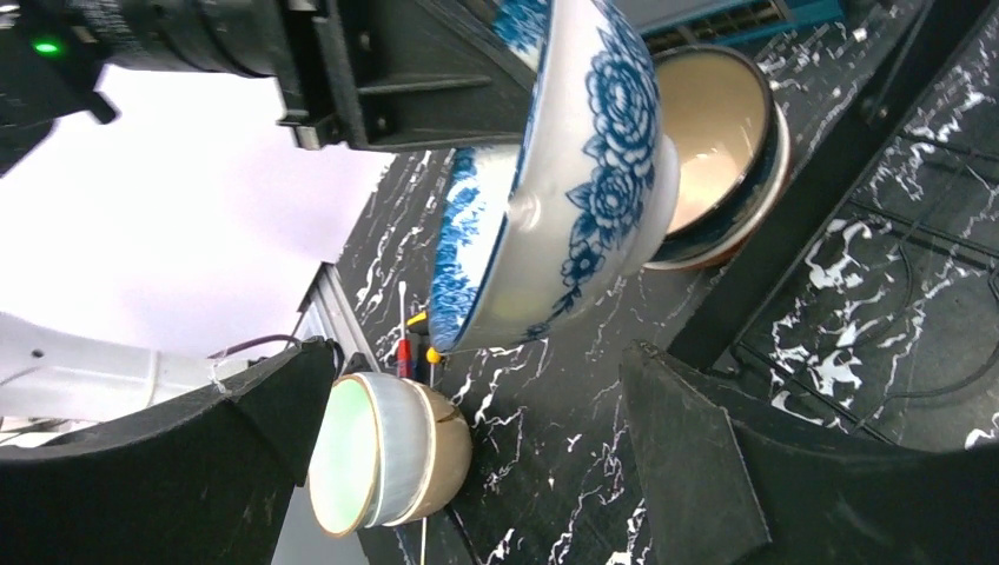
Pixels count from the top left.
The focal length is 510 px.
The beige bowl at pixel [449, 459] is on the left or the right of the end effector? Left.
The blue-and-white bowl at pixel [560, 206] left of the gripper? No.
Looking down the gripper's axis, how far ahead of the tips is the beige bowl at pixel [449, 459]? (in inches) Roughly is fine. ~3 in.
